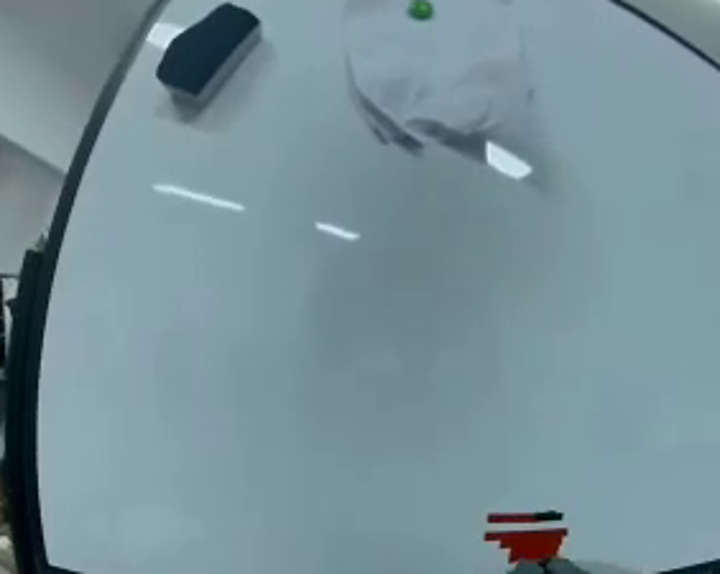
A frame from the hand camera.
Point column 473, row 77 appears at a camera distance of 0.423m.
From where the picture was taken, point column 524, row 317 is about 0.394m away.
The distance between the camera and point column 259, row 146 comes out to 0.431m.
